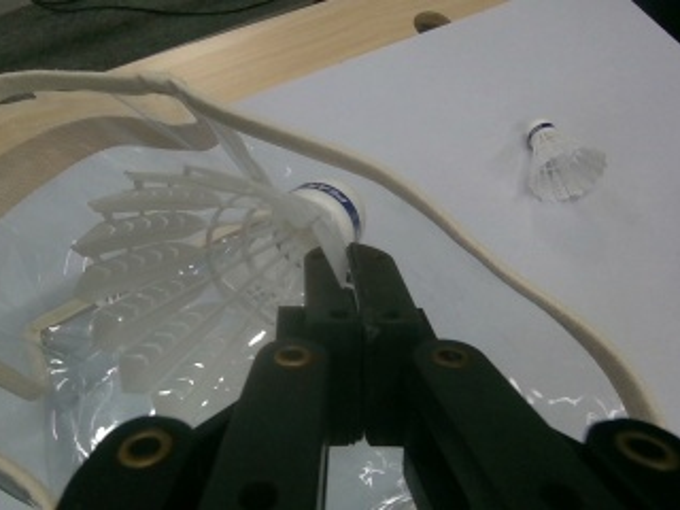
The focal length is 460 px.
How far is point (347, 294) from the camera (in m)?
0.10
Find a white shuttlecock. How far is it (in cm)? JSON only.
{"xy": [566, 164], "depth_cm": 43.3}
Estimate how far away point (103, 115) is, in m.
0.23
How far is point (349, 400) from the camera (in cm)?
8.2
